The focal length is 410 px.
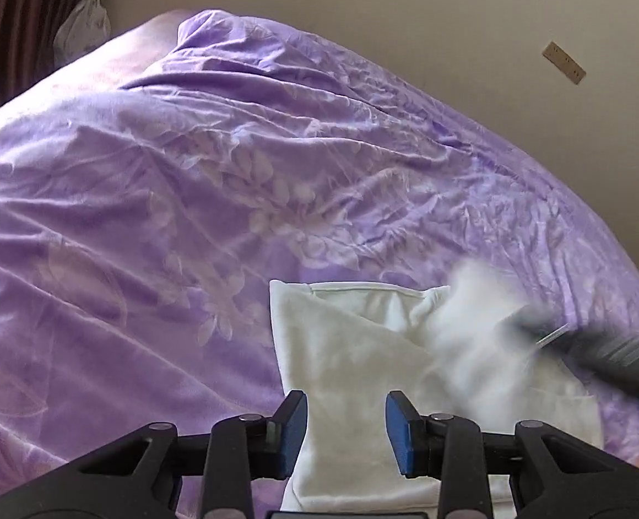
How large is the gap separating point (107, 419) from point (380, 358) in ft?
0.793

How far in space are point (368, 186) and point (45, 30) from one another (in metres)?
1.410

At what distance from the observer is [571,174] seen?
183.3cm

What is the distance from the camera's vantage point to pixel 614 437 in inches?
17.62

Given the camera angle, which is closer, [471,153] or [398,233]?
[398,233]

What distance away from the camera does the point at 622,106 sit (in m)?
1.550

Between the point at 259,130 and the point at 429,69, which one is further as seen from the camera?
the point at 429,69

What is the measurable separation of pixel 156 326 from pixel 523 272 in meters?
0.583

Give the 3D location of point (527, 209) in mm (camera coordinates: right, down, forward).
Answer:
(481, -128, 868)

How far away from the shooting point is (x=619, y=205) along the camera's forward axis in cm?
187.5

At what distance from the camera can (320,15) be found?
59.79 inches

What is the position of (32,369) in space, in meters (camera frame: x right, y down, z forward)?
(-0.165, 0.057, 0.185)

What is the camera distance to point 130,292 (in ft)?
0.898

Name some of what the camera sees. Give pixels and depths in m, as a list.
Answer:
- bed (135, 221): 0.306 m
- white shirt (367, 352): 0.361 m

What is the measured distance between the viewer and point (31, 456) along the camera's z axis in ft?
0.474

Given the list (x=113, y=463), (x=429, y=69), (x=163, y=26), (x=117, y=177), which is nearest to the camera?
(x=113, y=463)

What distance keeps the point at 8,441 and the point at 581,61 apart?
2.174 meters

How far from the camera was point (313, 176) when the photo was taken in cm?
49.6
